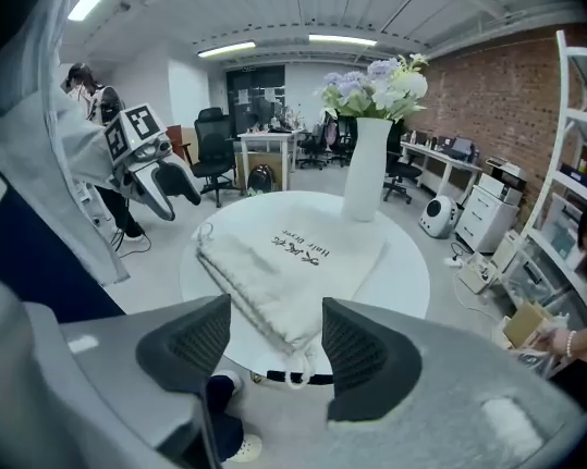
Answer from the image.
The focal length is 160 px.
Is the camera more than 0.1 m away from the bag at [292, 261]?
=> Yes
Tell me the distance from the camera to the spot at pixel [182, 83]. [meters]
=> 2.05 m
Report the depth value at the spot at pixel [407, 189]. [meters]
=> 2.53 m
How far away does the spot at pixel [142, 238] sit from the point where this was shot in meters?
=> 1.20 m
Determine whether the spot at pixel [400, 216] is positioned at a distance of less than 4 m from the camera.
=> Yes
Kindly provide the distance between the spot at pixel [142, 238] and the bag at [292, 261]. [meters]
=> 1.70 m
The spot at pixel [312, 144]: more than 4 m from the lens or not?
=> No
